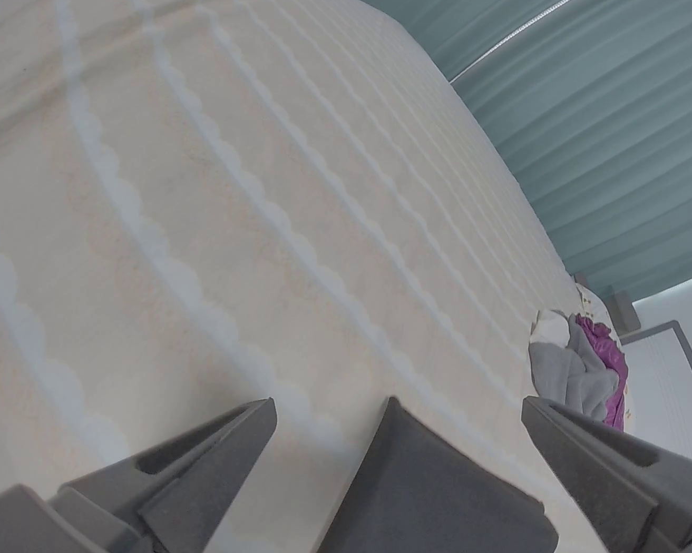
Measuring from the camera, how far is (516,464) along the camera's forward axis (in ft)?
0.779

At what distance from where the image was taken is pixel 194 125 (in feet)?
0.559

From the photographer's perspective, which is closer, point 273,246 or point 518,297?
point 273,246

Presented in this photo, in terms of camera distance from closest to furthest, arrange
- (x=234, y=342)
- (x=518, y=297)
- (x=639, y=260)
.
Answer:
(x=234, y=342)
(x=518, y=297)
(x=639, y=260)

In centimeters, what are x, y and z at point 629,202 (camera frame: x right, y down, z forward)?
(143.3, -39.1, 91.0)

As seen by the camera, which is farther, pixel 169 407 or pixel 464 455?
pixel 464 455

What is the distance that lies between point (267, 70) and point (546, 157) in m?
1.429

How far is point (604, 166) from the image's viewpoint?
0.915 m

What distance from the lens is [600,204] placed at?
1015mm

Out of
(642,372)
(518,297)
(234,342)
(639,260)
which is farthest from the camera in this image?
(639,260)

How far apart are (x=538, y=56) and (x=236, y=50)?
1.425 m

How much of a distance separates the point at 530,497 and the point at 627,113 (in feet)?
5.209

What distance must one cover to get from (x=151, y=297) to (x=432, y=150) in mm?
446

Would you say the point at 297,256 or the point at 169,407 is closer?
the point at 169,407

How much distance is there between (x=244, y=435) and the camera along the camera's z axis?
3.21 inches

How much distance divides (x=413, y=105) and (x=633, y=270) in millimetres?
1663

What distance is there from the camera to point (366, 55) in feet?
1.426

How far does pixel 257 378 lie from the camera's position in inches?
5.51

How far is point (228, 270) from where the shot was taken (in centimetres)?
15.4

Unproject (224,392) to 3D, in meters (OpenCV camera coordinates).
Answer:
(-0.062, 0.056, 0.128)

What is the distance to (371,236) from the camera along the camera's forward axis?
24.0 cm

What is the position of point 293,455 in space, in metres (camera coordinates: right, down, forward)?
(-0.031, 0.095, 0.132)

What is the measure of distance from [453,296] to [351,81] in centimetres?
32.7
